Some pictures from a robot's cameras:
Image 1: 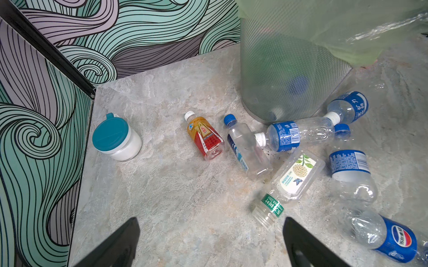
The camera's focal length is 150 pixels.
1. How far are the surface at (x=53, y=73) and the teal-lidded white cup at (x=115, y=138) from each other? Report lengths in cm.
35.7 centimetres
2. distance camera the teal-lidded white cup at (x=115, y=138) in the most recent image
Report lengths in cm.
34.5 centimetres
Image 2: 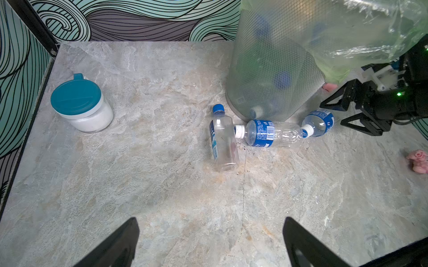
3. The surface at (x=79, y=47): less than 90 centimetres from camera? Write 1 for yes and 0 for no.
1
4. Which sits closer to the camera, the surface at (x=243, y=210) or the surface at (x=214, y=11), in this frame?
the surface at (x=243, y=210)
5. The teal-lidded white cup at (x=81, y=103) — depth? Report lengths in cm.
29.3 centimetres
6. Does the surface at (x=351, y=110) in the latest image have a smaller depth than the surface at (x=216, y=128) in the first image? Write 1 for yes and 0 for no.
0
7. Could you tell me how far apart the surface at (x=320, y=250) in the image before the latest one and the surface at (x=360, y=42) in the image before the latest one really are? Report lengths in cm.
24.0 centimetres
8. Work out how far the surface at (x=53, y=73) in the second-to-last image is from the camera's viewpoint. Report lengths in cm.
46.9 centimetres
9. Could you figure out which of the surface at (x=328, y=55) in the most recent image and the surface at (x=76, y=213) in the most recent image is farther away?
the surface at (x=76, y=213) in the most recent image
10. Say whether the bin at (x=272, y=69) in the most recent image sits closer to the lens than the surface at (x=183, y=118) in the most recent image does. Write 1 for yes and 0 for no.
1
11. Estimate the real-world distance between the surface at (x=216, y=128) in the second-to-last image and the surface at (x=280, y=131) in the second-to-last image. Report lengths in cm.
16.7 centimetres
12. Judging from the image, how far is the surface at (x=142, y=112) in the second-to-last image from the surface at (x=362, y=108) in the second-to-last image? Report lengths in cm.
57.3 centimetres
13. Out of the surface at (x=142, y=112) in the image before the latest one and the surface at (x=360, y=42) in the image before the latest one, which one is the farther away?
the surface at (x=142, y=112) in the image before the latest one
